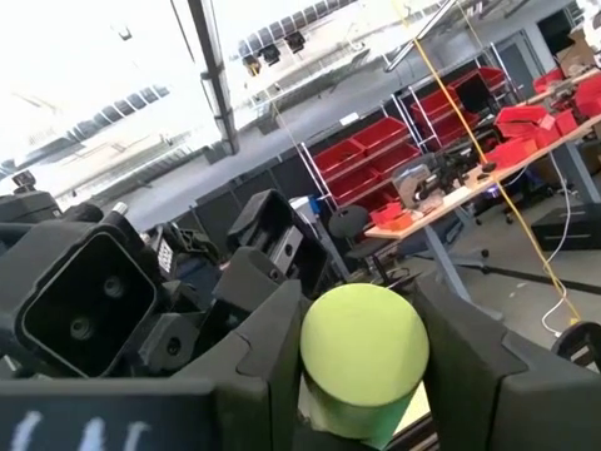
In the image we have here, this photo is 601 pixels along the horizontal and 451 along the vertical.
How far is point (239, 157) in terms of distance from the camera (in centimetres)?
472.8

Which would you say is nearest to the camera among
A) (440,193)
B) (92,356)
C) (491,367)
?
(491,367)

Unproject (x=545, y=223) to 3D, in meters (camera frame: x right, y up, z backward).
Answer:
(1.768, 0.014, -2.850)

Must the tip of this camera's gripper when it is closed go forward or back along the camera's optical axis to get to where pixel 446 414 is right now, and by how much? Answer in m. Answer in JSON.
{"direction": "back", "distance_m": 0.029}

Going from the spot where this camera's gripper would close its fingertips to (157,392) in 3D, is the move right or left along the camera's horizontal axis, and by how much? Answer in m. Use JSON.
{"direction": "left", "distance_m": 0.026}

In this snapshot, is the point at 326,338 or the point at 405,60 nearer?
the point at 326,338

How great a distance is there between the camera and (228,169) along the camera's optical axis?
185.73 inches

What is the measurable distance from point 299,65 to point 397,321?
185.82 inches

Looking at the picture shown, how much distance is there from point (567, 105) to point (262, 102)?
121.97 inches

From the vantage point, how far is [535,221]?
320.6 cm

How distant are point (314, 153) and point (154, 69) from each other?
5.934 ft

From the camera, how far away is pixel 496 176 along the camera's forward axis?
7.538 feet

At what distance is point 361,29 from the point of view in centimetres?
445.0

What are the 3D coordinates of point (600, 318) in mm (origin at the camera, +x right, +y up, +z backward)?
(1437, -447, -1873)

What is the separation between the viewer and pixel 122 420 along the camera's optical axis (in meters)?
0.04

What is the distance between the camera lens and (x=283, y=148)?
4719 millimetres

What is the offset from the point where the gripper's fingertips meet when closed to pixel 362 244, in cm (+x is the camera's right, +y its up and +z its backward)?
(54.1, -15.4, -349.4)

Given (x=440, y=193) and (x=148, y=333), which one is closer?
(x=148, y=333)

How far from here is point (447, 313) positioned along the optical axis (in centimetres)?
8.1

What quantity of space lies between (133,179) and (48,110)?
1262 millimetres

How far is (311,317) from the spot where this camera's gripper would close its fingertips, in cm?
1.6

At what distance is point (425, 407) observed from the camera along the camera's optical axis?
61.3 cm

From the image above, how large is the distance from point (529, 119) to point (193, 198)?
11.504ft

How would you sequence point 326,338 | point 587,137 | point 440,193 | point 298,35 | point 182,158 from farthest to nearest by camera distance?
point 182,158
point 298,35
point 587,137
point 440,193
point 326,338

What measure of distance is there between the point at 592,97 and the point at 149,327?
303.7cm

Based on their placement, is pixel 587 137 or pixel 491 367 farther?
pixel 587 137

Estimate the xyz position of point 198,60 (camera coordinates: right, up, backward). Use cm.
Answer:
(-68.0, 110.0, -271.8)
